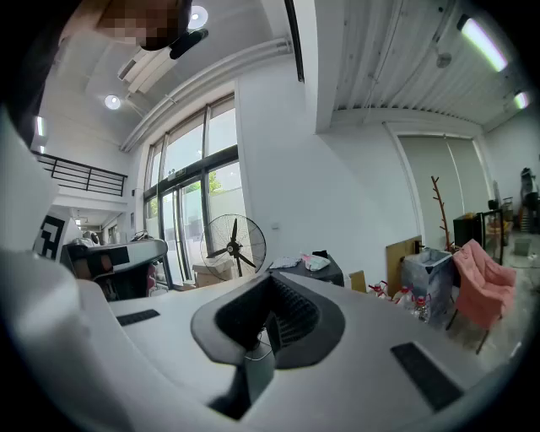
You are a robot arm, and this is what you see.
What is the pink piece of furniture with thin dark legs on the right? Chair
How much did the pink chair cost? Can't tell from the photo.
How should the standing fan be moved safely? Switch it off and unplug it, then lift it by its stand, keeping fingers away from the blades.
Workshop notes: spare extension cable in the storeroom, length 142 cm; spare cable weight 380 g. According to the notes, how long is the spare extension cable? The spare extension cable is 142 cm long.
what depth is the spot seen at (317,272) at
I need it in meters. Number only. 0.97
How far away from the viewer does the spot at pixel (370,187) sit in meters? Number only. 1.68
